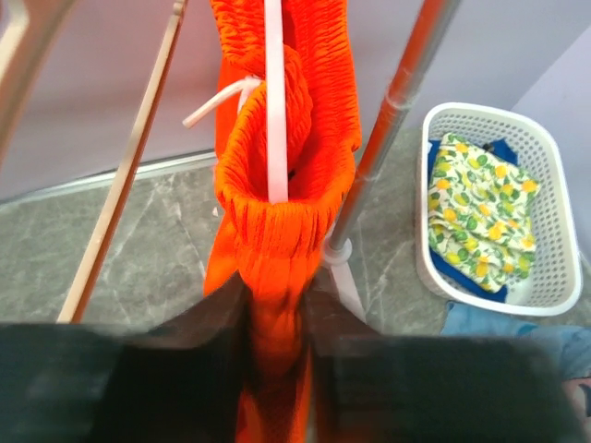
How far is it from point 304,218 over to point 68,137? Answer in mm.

542

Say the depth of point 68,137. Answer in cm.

52

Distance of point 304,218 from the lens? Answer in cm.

11

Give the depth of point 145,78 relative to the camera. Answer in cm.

47

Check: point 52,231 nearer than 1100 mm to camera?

Yes.

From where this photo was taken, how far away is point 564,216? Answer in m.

0.56

